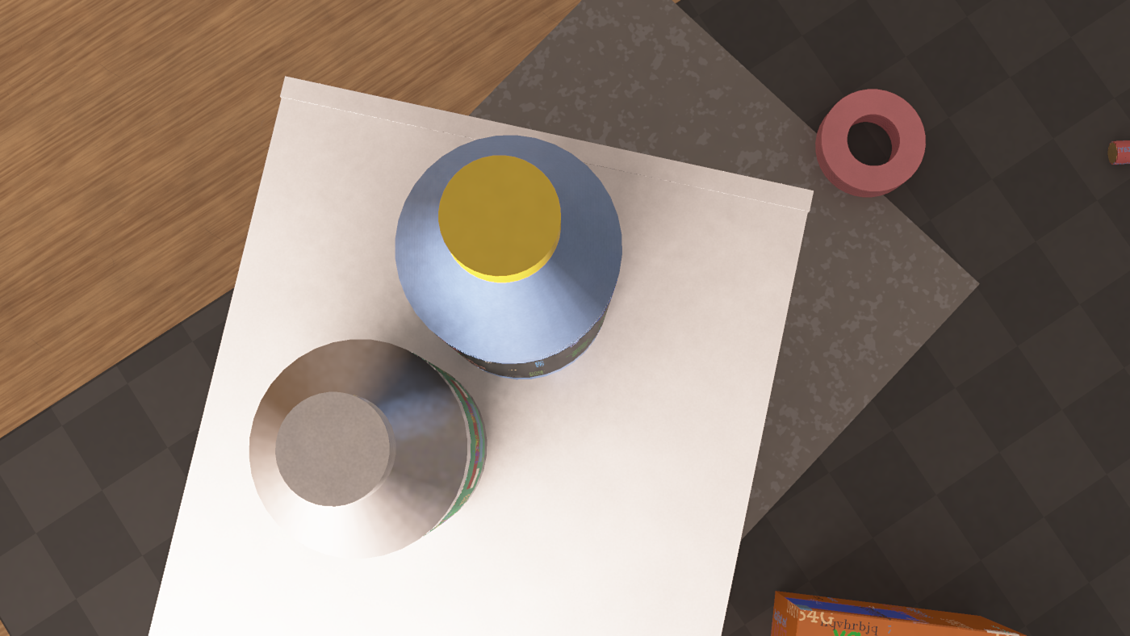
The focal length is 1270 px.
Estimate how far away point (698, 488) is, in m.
0.469
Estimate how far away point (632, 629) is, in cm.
46.4
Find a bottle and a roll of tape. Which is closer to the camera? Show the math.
Bottle: at (510, 254), depth ≈ 31.0 cm
Roll of tape: at (887, 118), depth ≈ 77.1 cm
Comparison: 31.0 < 77.1
Closer to the camera: bottle
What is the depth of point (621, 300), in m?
0.476
